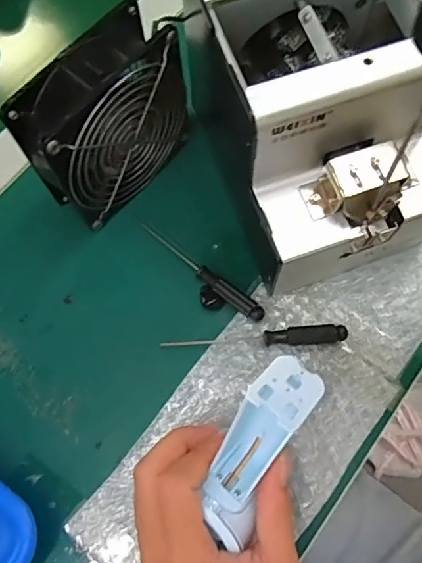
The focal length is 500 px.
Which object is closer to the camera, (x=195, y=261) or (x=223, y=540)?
(x=223, y=540)

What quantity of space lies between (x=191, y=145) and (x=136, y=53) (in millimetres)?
118

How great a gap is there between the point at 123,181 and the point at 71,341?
0.126 m

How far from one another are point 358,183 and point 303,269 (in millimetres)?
101

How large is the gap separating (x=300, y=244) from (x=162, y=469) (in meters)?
0.155

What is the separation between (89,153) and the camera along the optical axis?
1.071ft

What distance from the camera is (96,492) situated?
0.336 metres

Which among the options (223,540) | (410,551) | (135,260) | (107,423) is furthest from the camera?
(410,551)

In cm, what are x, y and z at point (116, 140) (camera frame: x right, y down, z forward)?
(-6.4, -9.5, 34.1)

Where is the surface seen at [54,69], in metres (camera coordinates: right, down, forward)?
(-0.095, -0.129, 0.308)

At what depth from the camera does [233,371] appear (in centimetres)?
35.1

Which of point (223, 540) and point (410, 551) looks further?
point (410, 551)

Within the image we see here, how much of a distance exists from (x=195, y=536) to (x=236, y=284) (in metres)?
0.182

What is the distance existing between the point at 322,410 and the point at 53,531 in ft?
0.648

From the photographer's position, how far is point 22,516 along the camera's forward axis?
309 millimetres

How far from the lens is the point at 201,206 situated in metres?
0.409

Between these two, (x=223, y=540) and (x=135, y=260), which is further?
(x=135, y=260)

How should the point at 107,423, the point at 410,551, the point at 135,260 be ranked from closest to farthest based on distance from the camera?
the point at 107,423
the point at 135,260
the point at 410,551

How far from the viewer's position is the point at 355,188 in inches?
11.48

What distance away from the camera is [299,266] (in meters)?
0.380

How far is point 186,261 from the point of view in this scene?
38.6 cm

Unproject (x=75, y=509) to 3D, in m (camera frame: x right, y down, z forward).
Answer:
(-0.090, 0.153, 0.333)

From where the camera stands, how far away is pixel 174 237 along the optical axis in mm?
395
